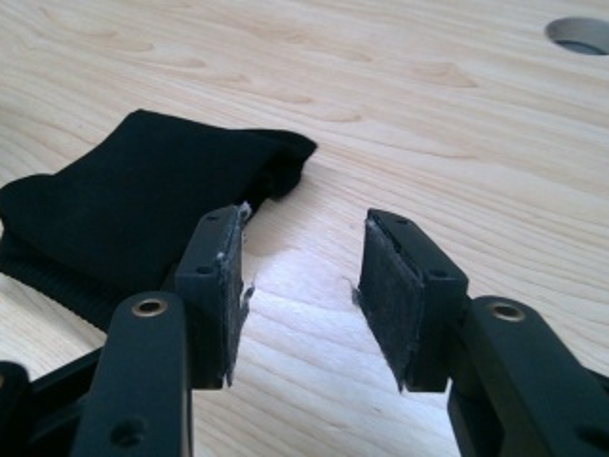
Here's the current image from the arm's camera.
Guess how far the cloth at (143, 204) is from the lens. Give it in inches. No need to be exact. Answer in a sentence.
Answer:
The estimated depth of the cloth at (143, 204) from the camera is 6 inches.
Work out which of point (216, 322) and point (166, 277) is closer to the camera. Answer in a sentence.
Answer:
Of point (216, 322) and point (166, 277), the camera is closer to point (216, 322).
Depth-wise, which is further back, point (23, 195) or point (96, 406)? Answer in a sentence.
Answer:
Between point (96, 406) and point (23, 195), the one that lies farther from the camera is point (23, 195).
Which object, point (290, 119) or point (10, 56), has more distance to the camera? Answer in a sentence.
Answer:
Of point (290, 119) and point (10, 56), the one with the larger depth is point (10, 56).
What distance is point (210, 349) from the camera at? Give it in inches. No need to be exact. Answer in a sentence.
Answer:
Point (210, 349) sits 3 inches from the camera.
